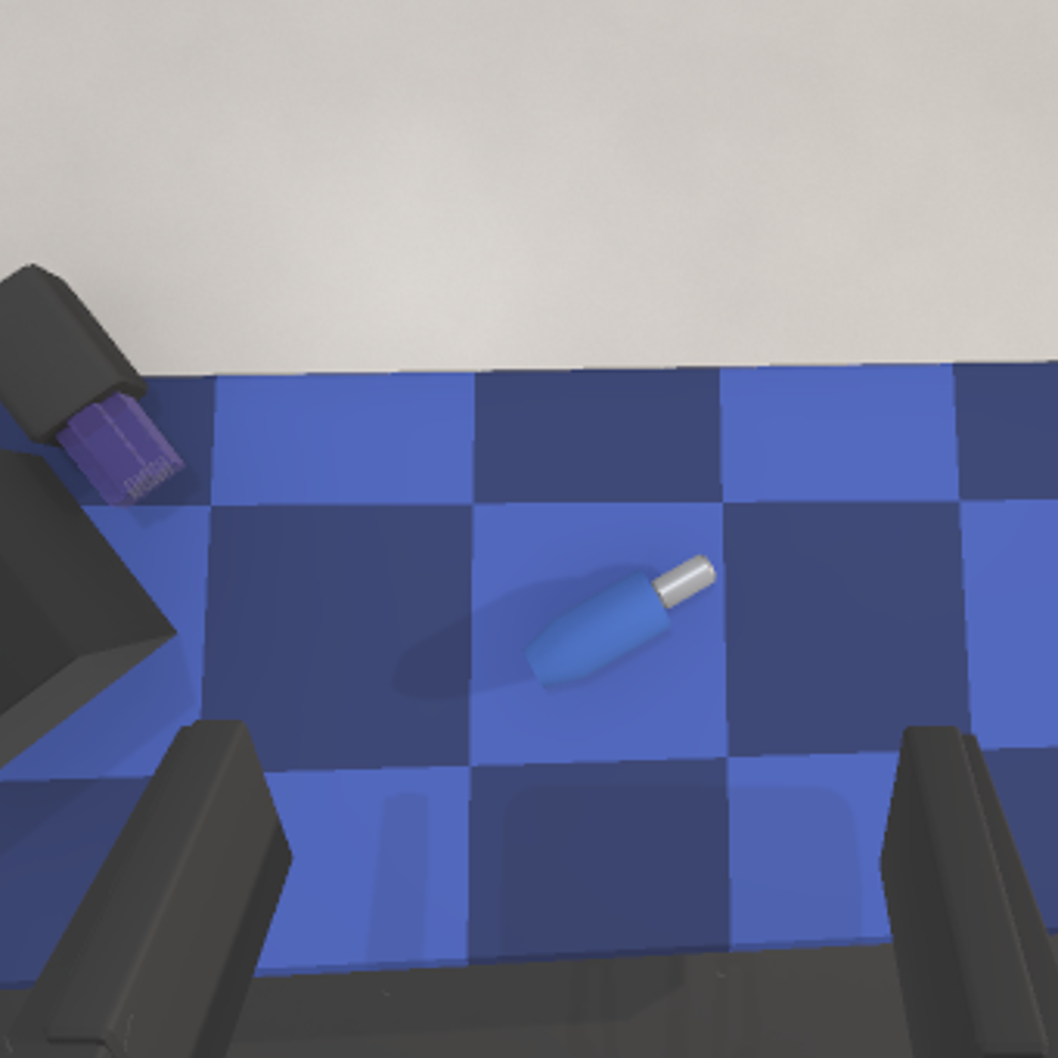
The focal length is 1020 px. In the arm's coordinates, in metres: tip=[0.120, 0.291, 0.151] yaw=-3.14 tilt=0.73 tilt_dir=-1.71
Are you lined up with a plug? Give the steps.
Plug: pixel (612, 622)
Spot straight below the gripper: (564, 688)
Offset right in the picture: about 0.008 m
Offset up in the picture: about 0.013 m
Picture right, in the arm's axes = (cos(yaw), sin(yaw)) = (cos(-3.14), sin(-3.14)) = (-1.000, -0.002)
Picture up, in the arm's axes = (-sin(yaw), cos(yaw)) = (0.002, -1.000)
Move = offset right * picture right + offset up * picture up = 0.008 * (-1.000, -0.002) + 0.013 * (0.002, -1.000) = (-0.008, -0.013) m
Goal = tip + move = (0.120, 0.291) + (-0.008, -0.013) = (0.112, 0.278) m
Length of the move = sqrt((-0.008)^2 + (-0.013)^2) = 0.015 m
Lined up (within 0.02 m)? 0.015 < 0.02, so yes
